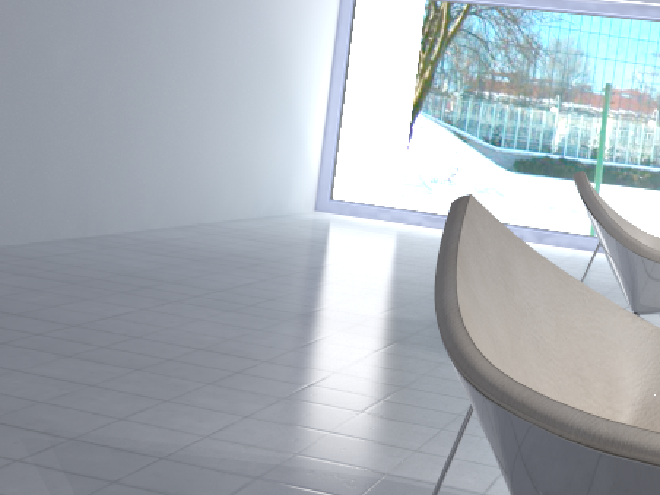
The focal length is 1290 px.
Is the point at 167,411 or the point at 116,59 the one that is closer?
the point at 167,411

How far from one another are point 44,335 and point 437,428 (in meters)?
1.49

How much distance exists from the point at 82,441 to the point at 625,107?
30.5 feet

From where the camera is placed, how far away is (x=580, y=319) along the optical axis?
8.96 ft

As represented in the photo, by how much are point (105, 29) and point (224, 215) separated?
2.28m

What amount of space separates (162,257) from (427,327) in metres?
1.84

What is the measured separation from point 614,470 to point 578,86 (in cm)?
1022

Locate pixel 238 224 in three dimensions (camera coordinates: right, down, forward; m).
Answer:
(-0.64, -0.17, 9.16)

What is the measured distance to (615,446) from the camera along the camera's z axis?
1.98m

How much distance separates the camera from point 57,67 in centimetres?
684

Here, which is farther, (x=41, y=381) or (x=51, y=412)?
(x=41, y=381)

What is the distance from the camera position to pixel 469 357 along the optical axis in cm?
219

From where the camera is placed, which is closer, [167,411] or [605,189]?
[167,411]

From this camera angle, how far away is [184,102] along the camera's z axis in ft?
27.4

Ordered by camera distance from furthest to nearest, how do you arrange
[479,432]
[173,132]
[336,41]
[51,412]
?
[336,41], [173,132], [479,432], [51,412]

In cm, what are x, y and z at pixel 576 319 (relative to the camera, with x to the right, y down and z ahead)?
(52, 15, 272)

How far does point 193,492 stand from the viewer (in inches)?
117

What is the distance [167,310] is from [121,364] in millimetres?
1106

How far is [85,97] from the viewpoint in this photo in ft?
23.5

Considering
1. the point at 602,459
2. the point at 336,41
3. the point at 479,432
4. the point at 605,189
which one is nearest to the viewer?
the point at 602,459

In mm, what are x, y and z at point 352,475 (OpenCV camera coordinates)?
(57, 563, 3263)

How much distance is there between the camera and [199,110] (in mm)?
8580

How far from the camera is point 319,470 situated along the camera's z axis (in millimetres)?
3267
